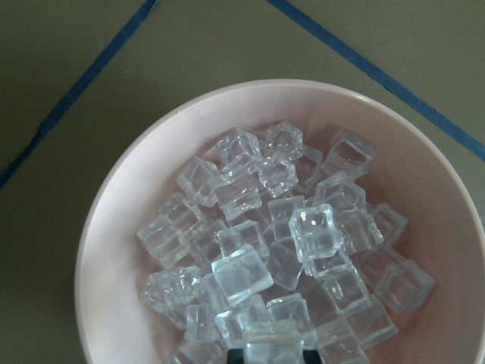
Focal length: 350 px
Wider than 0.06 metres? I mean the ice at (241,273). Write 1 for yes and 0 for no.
0

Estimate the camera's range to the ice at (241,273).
Somewhere near 179 millimetres.

